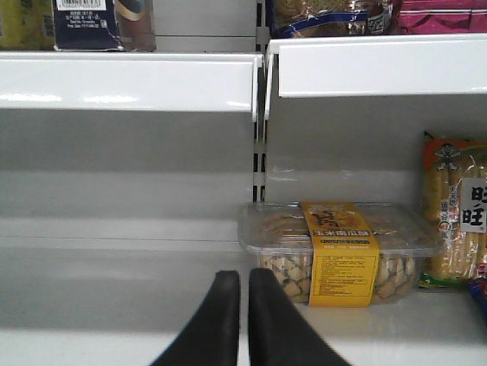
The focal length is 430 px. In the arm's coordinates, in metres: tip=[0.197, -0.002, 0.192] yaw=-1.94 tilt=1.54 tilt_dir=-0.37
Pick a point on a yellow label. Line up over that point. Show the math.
Yellow label: at (347, 251)
Spot straight below the gripper: (244, 363)
Error right in the picture ≈ 0.120 m
Error up in the picture ≈ 0.321 m
Picture right, in the arm's axes = (cos(yaw), sin(yaw)) = (cos(-1.94), sin(-1.94)) = (-0.361, -0.933)
Picture up, in the arm's axes = (-sin(yaw), cos(yaw)) = (0.933, -0.361)
Move = error right × picture right + error up × picture up = 0.120 × (-0.361, -0.933) + 0.321 × (0.933, -0.361) = (0.256, -0.228) m
New position = tip + move = (0.197, -0.002) + (0.256, -0.228) = (0.453, -0.230) m
Distance to move = √(0.256² + (-0.228)²) = 0.343 m
Lined up before the move (within 0.02 m)? 0.343 ≥ 0.02, so no
